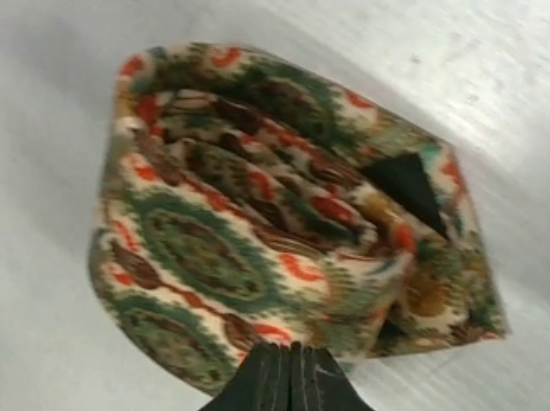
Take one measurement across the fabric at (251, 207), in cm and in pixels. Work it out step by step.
True size ~ 10.0 cm
Endpoints: (94, 238), (458, 167)
Apparent size = sqrt((458 - 94)**2 + (238 - 167)**2) = 371 px
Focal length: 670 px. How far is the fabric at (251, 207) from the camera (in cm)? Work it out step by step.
Distance from the camera = focal length * true size / apparent size = 670 * 10.0 / 371 = 18.1 cm
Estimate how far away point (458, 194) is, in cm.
17.5
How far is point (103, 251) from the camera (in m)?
0.181
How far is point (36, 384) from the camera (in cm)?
33.1
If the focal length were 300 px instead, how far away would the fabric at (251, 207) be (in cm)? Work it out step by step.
Distance from the camera = focal length * true size / apparent size = 300 * 10.0 / 371 = 8.1 cm
